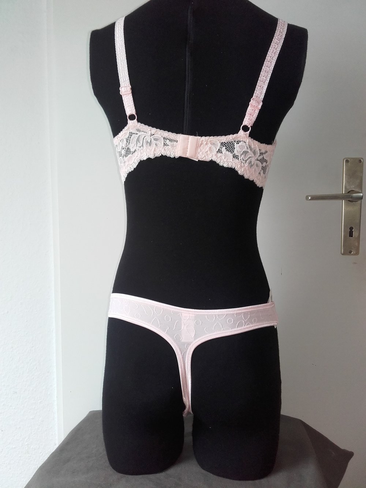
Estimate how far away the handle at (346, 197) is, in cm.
96.2
